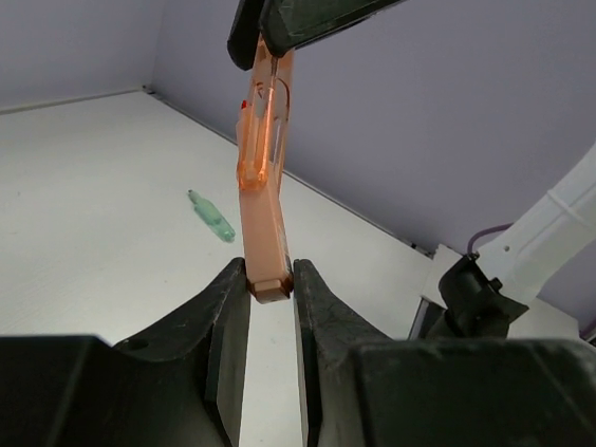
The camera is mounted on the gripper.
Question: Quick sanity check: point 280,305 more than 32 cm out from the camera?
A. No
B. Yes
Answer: B.

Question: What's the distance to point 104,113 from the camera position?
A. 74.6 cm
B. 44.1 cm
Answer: A.

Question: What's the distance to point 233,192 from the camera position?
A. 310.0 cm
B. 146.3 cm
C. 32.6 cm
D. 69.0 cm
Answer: D.

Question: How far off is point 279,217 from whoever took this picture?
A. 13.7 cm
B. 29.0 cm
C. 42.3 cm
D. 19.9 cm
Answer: A.

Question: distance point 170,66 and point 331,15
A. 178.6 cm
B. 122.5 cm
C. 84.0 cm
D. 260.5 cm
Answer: C.

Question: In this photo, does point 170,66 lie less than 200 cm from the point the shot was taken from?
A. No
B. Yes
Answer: B.

